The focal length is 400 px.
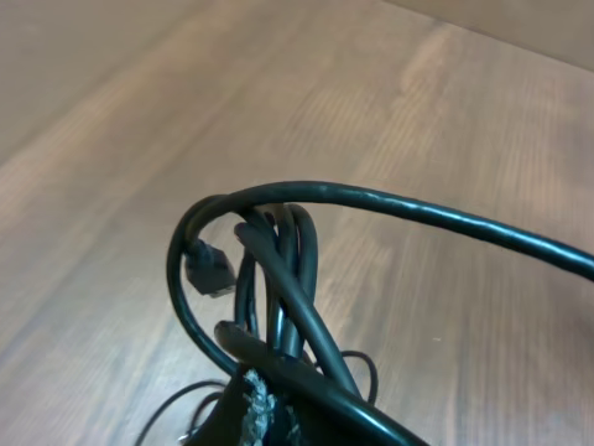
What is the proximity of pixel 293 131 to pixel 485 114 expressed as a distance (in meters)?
0.303

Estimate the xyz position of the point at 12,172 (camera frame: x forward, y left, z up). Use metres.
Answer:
(0.445, 0.324, 0.057)

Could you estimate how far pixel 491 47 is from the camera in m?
0.730

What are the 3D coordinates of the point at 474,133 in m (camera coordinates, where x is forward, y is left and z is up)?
(0.588, -0.256, 0.130)

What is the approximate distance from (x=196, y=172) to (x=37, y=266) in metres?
0.194

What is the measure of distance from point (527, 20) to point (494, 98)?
0.195 meters

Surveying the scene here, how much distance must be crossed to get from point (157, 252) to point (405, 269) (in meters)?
0.265

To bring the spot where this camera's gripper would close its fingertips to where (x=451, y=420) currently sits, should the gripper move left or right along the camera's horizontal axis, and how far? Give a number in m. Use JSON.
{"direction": "right", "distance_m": 0.140}

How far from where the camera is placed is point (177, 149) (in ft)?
1.629

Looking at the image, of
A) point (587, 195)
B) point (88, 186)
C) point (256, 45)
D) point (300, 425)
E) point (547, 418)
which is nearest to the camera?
point (300, 425)

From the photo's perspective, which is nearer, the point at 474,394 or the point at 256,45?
the point at 474,394

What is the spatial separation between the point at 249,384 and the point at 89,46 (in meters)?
0.557

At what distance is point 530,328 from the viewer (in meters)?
0.421

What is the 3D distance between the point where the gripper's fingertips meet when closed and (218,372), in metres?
0.286

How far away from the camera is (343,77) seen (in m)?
0.622

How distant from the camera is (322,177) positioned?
0.501 metres

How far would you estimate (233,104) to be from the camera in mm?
556

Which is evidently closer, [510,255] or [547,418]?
[547,418]

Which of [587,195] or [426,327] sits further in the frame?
[587,195]

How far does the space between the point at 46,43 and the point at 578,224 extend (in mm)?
671

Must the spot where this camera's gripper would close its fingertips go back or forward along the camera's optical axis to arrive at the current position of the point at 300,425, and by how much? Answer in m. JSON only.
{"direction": "back", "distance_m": 0.032}

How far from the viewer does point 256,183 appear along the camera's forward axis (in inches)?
19.05

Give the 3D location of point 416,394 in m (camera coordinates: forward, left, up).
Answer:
(0.368, -0.108, -0.156)

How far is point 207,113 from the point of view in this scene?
0.539 metres

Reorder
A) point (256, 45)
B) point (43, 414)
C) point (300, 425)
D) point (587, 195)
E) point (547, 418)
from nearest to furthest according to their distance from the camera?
point (300, 425)
point (43, 414)
point (547, 418)
point (587, 195)
point (256, 45)

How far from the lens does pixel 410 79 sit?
64.2 centimetres

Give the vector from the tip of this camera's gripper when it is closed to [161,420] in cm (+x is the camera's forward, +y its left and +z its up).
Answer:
(23.3, 10.8, -13.0)
